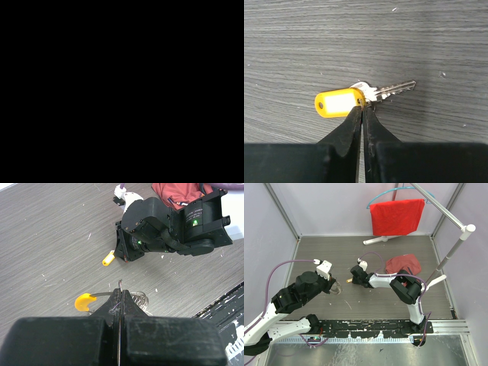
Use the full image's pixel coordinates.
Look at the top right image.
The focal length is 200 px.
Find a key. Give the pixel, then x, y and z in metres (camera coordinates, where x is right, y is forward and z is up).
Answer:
[338,102], at (-0.022, 0.159, -0.008)

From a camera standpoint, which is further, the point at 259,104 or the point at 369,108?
the point at 259,104

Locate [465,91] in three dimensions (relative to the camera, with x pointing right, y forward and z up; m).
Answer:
(0.062, 0.125, 0.000)

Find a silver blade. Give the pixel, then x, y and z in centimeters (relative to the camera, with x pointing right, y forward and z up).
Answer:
(394, 88), at (2.0, 14.3, 0.2)

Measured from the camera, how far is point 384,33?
140 millimetres

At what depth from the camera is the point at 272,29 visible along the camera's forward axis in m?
0.182

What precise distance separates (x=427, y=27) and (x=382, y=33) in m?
0.031

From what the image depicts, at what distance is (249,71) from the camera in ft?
0.675

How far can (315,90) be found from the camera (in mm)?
174

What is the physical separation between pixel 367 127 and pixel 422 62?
6.0 cm

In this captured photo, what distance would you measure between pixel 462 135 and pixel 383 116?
5.4 centimetres

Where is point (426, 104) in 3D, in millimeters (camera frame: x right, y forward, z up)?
(41, 136, -9)

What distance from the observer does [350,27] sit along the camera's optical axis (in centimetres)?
15.0

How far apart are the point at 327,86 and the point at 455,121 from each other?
10.0 centimetres

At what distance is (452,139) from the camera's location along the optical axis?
0.133 meters

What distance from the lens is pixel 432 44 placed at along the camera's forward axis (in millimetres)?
128

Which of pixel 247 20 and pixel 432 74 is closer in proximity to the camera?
pixel 432 74

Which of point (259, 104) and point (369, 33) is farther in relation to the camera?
point (259, 104)

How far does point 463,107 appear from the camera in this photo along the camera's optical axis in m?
0.127
